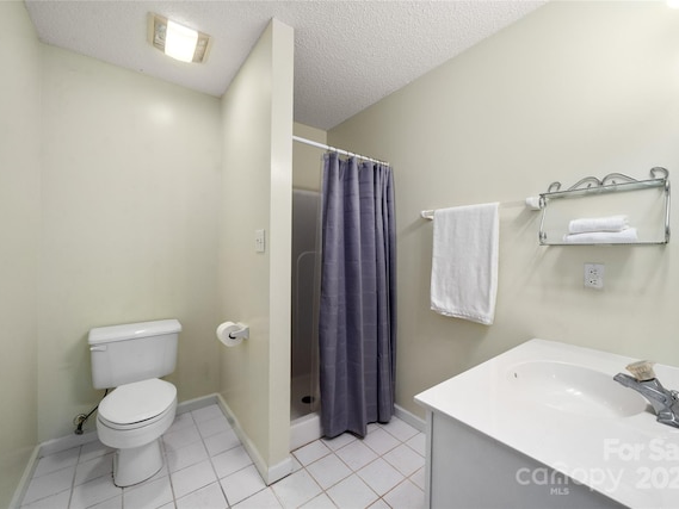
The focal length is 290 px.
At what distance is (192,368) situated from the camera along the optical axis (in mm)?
2154

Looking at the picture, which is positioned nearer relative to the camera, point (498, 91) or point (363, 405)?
point (498, 91)

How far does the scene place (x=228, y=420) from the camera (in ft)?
6.61

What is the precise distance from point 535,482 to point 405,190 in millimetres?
1676

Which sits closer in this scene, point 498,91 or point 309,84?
point 498,91

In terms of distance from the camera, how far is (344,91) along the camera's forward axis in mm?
2085

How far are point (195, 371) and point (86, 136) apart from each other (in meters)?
1.71

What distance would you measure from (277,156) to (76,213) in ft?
4.36

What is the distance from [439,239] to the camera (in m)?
1.67

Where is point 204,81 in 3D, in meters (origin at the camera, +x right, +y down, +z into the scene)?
(-0.94, -1.21, 2.02)

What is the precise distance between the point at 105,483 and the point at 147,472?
8.1 inches

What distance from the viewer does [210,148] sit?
2.19m

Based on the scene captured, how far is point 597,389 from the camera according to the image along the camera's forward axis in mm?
1005

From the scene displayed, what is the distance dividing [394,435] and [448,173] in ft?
5.57

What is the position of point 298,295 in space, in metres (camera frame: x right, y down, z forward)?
(-0.31, 0.32, 2.23)

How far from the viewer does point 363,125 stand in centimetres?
235

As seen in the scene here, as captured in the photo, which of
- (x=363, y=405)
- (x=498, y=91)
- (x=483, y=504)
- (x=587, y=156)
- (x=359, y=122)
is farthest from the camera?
(x=359, y=122)

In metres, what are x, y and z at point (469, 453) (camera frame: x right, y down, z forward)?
(0.33, 0.51, 0.72)

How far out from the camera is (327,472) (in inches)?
60.2

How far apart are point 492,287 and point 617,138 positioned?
0.78m

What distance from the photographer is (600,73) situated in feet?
3.81

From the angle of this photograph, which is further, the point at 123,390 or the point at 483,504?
the point at 123,390

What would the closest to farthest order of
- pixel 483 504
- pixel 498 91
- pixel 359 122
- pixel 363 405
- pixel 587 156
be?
pixel 483 504 → pixel 587 156 → pixel 498 91 → pixel 363 405 → pixel 359 122
